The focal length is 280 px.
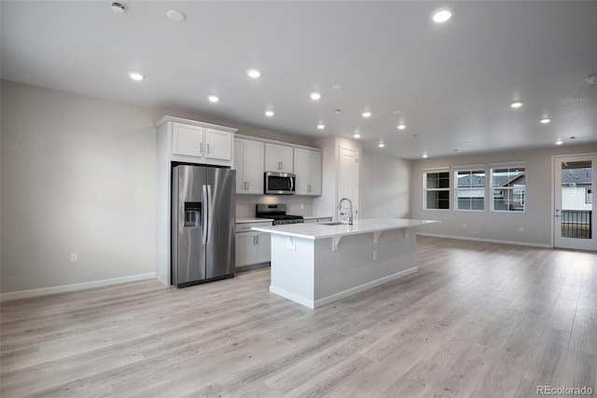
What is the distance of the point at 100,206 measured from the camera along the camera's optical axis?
3.89m

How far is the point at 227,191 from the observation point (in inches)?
170

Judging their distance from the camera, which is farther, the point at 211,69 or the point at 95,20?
the point at 211,69

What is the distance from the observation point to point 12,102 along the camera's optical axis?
11.0ft

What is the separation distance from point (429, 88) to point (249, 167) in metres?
3.08

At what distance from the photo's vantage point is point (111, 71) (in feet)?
10.1

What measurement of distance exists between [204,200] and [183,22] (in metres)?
2.34

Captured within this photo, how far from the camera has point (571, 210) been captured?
704cm

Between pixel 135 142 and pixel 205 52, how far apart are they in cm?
220

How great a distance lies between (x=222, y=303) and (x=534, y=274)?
491 cm

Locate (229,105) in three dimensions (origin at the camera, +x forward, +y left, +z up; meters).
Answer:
(4.23, 1.03, 1.38)

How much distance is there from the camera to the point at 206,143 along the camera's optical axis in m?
4.29

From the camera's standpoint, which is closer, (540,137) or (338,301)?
(338,301)

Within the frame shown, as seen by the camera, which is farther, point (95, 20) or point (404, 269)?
point (404, 269)

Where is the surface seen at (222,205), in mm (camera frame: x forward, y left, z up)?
(4258, 1136, -98)

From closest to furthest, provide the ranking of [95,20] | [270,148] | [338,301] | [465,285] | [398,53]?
[95,20], [398,53], [338,301], [465,285], [270,148]

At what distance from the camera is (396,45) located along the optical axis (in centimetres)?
251

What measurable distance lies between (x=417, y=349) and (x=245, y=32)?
2968mm

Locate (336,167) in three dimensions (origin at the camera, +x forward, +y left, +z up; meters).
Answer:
(6.08, -0.81, 0.68)

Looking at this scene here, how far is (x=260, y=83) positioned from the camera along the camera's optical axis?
339 centimetres

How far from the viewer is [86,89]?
3.60 m

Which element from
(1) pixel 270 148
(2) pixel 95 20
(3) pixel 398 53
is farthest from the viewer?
(1) pixel 270 148

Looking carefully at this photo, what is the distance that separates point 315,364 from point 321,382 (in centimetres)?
20
